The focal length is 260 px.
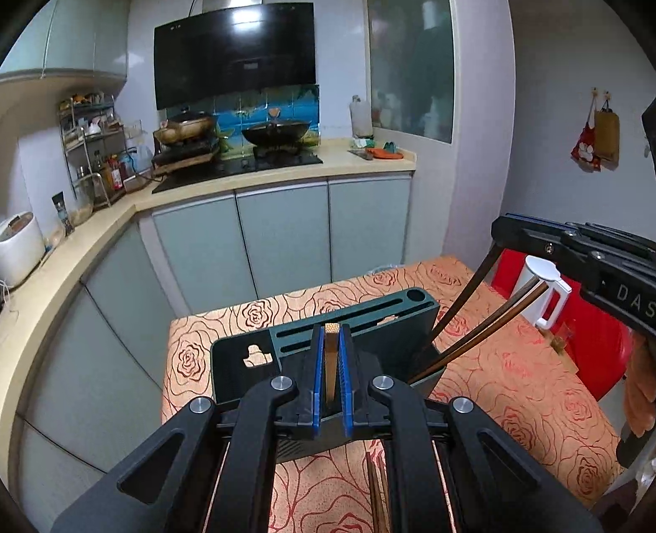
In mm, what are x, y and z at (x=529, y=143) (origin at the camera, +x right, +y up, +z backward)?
(1623, 1001, -1428)

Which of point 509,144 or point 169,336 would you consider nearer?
point 169,336

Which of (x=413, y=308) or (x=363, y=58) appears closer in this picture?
(x=413, y=308)

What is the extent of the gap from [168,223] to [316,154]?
2.422ft

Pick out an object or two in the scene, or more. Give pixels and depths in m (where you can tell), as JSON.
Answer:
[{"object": "light wooden chopstick", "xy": [331, 348], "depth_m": 0.119}, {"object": "red chair", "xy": [600, 357]}]

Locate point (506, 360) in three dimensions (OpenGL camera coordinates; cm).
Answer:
(29.7, -15.5, -33.3)

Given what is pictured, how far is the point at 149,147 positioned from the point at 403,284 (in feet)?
4.864

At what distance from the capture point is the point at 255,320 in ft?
1.446

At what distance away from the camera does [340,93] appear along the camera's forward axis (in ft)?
4.093

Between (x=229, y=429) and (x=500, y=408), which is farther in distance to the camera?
(x=500, y=408)

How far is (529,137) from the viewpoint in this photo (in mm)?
1405

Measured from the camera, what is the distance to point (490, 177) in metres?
0.823

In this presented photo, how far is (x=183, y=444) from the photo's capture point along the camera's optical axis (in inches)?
1.89

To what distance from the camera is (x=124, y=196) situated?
2.986 ft

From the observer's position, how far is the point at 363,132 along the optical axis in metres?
1.321

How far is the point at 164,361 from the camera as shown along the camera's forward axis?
0.875m

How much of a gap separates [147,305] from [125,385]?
1.250ft

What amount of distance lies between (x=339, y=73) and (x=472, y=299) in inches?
54.48
